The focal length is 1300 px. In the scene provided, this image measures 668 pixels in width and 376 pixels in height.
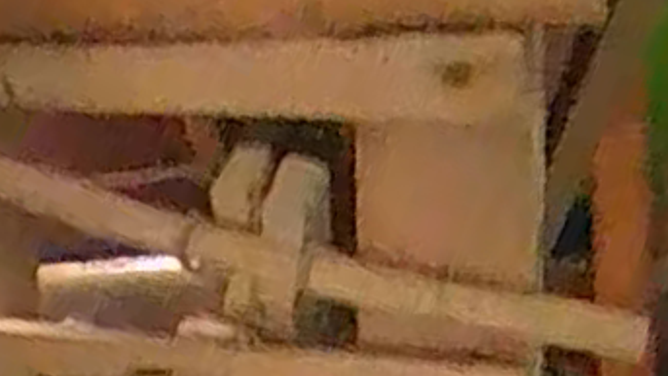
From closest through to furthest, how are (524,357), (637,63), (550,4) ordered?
(550,4)
(524,357)
(637,63)

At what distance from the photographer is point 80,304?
1.488 ft

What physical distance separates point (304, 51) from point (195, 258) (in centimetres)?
8.1

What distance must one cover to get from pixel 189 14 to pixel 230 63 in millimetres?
20

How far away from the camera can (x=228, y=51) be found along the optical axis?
1.356 ft

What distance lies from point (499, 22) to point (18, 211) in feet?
0.594

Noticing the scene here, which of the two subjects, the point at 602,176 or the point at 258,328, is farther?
the point at 602,176

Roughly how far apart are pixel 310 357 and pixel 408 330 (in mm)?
35

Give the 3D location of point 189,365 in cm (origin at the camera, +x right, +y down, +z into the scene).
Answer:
(-4.9, 6.0, 44.1)

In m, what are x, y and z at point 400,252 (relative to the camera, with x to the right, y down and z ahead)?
(0.021, 0.021, 0.423)

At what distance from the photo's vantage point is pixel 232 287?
16.98 inches

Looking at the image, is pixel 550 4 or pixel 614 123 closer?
pixel 550 4

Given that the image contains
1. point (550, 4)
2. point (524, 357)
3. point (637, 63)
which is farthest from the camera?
point (637, 63)

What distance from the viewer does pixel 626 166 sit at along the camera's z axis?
3.298ft

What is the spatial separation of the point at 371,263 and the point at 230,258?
0.154 feet

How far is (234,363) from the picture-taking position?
43.6 centimetres

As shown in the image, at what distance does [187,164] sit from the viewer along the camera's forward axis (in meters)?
0.433

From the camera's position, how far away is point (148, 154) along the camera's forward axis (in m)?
0.435

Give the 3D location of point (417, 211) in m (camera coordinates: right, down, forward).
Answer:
(0.027, 0.007, 0.418)

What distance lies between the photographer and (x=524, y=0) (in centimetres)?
37.5

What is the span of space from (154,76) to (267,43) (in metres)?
0.043

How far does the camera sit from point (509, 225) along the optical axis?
1.350 feet

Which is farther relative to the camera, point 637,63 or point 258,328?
point 637,63
